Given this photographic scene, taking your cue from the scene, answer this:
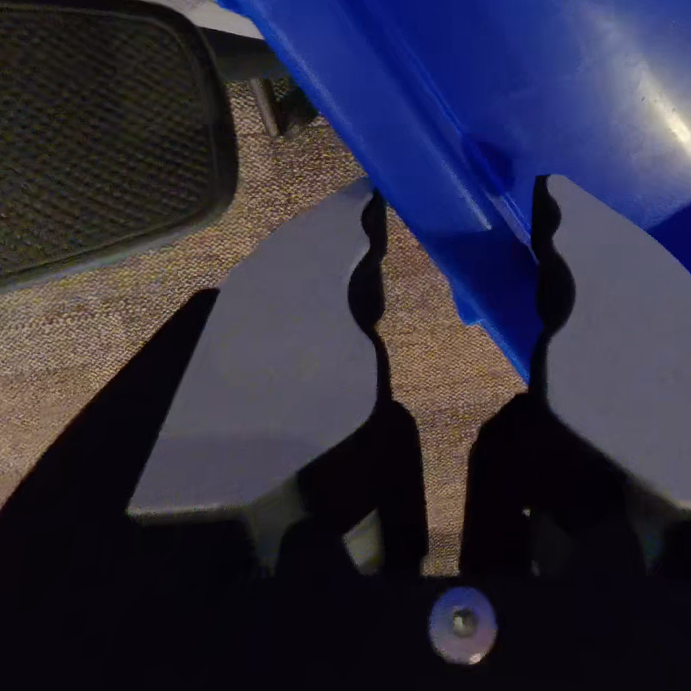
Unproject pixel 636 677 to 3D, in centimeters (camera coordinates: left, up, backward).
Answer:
(-2.4, -2.6, -5.0)

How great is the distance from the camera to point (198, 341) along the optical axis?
9.0cm

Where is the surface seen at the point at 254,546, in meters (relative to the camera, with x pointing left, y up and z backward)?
(0.009, -0.020, -0.072)

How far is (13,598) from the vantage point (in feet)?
0.225

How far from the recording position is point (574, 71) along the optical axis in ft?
0.468

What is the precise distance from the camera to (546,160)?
0.155 meters

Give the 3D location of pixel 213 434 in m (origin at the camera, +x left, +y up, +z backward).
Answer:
(0.015, -0.009, -0.079)

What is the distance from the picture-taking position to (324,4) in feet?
0.326

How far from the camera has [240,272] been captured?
10.2 cm

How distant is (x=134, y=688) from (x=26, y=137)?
0.524 ft

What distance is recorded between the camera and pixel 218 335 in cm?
9.1

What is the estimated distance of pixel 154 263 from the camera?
958 millimetres

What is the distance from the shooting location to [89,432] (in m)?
0.081
